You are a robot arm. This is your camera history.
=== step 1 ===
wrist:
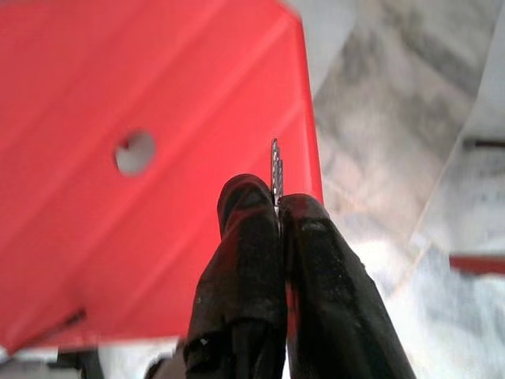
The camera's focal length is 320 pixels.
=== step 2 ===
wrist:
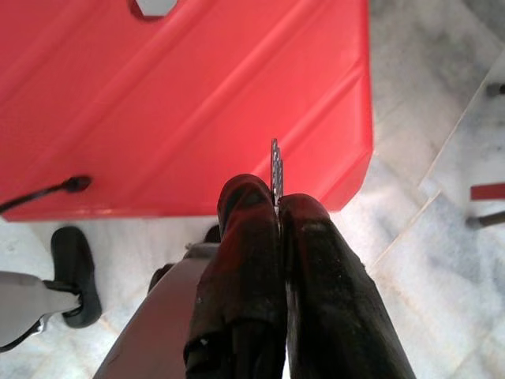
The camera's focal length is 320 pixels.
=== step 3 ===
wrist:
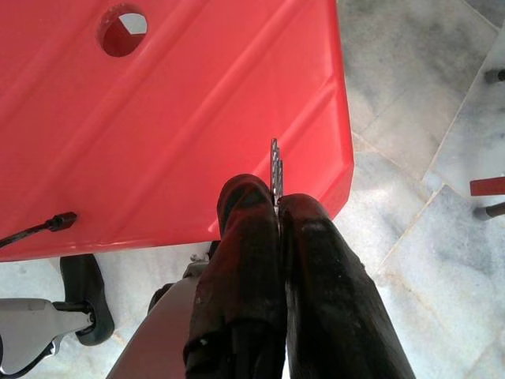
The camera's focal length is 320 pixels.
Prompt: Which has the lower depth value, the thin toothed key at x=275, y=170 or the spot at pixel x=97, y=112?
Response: The thin toothed key at x=275, y=170.

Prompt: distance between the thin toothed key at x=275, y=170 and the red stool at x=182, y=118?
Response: Approx. 3.9 in.

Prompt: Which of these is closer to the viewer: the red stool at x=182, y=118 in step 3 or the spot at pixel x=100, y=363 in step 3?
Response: The red stool at x=182, y=118 in step 3.

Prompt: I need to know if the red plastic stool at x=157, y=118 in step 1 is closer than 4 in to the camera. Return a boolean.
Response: False

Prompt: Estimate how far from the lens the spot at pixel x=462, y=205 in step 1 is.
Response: Approx. 26.0 in.

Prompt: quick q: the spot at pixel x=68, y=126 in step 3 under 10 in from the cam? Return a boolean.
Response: True

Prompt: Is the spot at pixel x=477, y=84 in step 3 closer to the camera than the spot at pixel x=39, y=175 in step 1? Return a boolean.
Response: False

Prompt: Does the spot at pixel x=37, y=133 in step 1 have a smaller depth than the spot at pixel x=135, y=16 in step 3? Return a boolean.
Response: False

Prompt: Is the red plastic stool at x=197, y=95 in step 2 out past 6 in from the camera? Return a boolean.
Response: True

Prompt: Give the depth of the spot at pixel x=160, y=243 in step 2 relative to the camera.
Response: Approx. 24.4 in.

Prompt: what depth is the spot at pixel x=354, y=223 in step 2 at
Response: Approx. 24.8 in.

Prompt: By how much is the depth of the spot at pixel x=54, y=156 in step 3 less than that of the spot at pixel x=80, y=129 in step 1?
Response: 1.5 in.

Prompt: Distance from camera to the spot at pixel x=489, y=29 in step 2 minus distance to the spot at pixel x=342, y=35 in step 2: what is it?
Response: Approx. 17.4 in.

